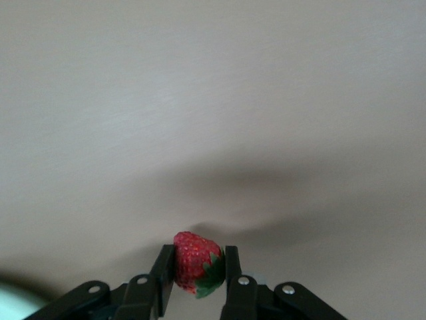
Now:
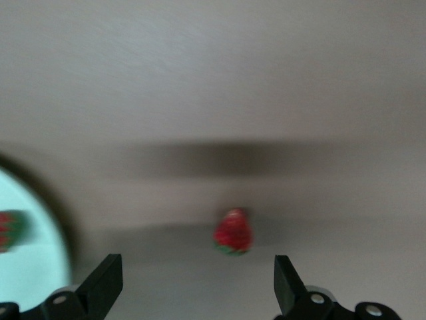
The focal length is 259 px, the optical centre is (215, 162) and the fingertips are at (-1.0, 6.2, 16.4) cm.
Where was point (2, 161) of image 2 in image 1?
[5, 279]
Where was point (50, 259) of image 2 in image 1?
out of view
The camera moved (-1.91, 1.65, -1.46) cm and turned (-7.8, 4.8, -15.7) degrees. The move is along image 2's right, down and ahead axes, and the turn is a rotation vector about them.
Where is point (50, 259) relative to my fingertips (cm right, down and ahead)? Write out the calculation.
Match in image 1: out of view, so can't triangulate
Estimated depth ≈ 21.4 cm
Right of the camera = (x - centre x) × depth / focal length = (50 - 215) × 21.4 / 259 = -13.6 cm
Down from the camera = (y - centre y) × depth / focal length = (259 - 162) × 21.4 / 259 = 8.0 cm
From the fingertips = (right, down, depth) - fingertips = (-13.6, 8.0, 21.4) - (-1.0, 6.2, 16.4) = (-12.6, 1.8, 5.0) cm
Between the fingers? no
